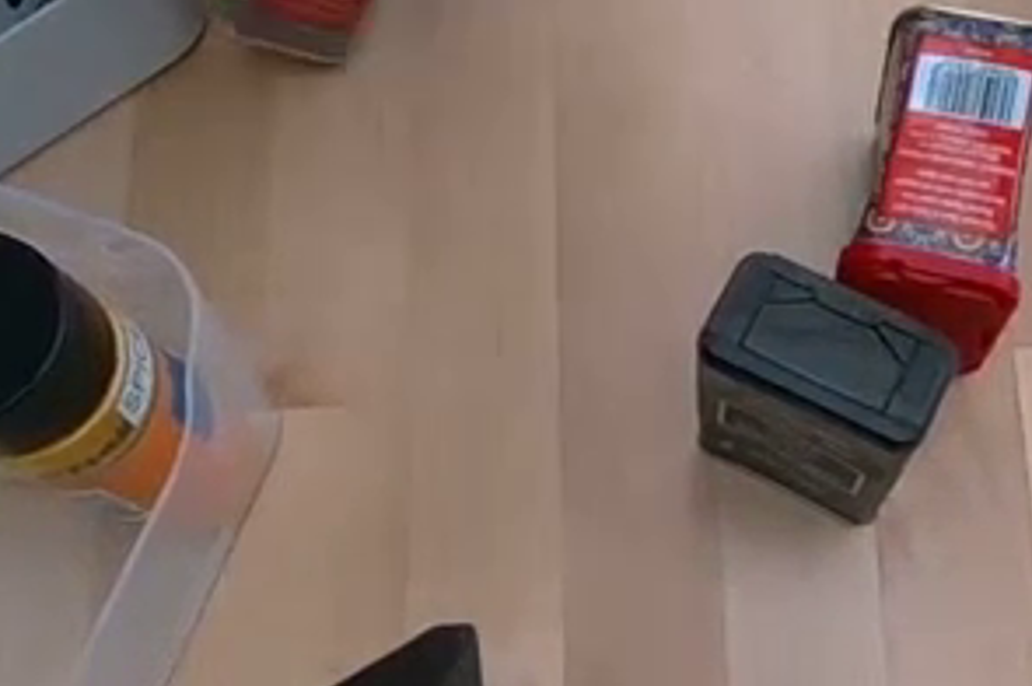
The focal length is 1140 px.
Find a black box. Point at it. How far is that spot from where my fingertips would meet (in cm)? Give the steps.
Where the fingertips would meet: pixel (786, 675), depth ≈ 10.9 cm
Black box: pixel (827, 372), depth ≈ 26.7 cm
Forward = object depth - fingertip depth = 26.7 - 10.9 = 15.8 cm
Right of the fingertips ≈ 2.5 cm
Down from the fingertips ≈ -4.4 cm
Total distance = sqrt(forward^2 + right^2 + down^2) = sqrt(15.8^2 + 2.5^2 + (-4.4)^2) = 16.6 cm
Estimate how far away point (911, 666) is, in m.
0.329
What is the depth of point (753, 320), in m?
0.271
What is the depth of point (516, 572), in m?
0.339
